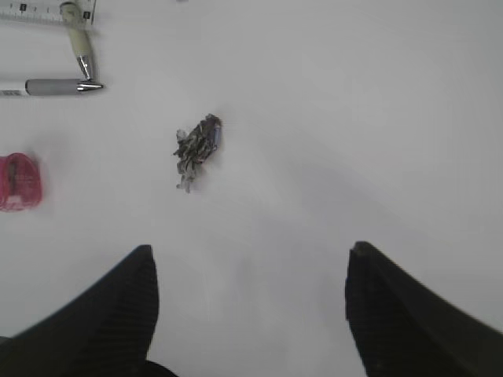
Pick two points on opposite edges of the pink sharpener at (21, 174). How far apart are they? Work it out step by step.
True size ~ 4.1 cm
Edges: (21, 152), (21, 210)
Size in pixels = 210 - 152 = 58 px
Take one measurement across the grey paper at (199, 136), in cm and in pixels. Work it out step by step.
True size ~ 4.6 cm
Edges: (177, 170), (214, 115)
Size in pixels = sqrt((214 - 177)**2 + (170 - 115)**2) = 66 px
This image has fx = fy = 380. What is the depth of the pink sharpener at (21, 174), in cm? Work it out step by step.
Distance from the camera = focal length * true size / size in pixels = 380 * 4.1 / 58 = 26.9 cm
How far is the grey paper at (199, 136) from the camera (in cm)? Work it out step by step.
Distance from the camera = focal length * true size / size in pixels = 380 * 4.6 / 66 = 26.5 cm
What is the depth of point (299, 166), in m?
0.27
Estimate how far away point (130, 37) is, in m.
0.28
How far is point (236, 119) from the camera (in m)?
0.28
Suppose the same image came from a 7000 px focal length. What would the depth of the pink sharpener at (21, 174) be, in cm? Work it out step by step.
Distance from the camera = focal length * true size / size in pixels = 7000 * 4.1 / 58 = 494.8 cm
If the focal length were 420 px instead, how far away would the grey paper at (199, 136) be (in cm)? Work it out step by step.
Distance from the camera = focal length * true size / size in pixels = 420 * 4.6 / 66 = 29.3 cm
